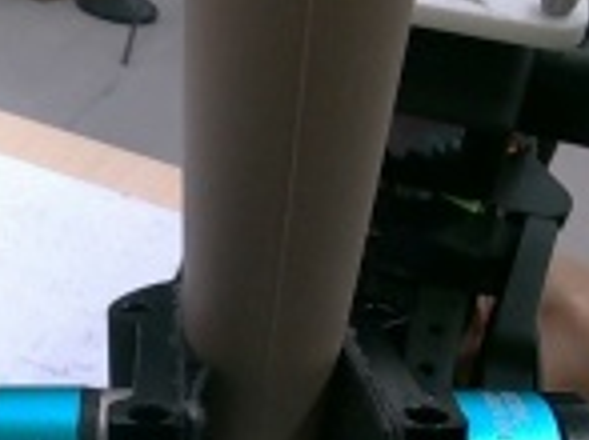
(1) Compute the depth of the spot at (278, 202) in camera coordinates. I need it in cm. Tell me briefly.
Solution: 7.9 centimeters from the camera.
(2) Compute the depth of the spot at (70, 434) in camera coordinates. I need it in cm. Tell me briefly.
Solution: 8.1 centimeters from the camera.
(3) Compute the depth of the spot at (158, 98) in camera coordinates. I need it in cm. Tell me briefly.
Solution: 243.3 centimeters from the camera.
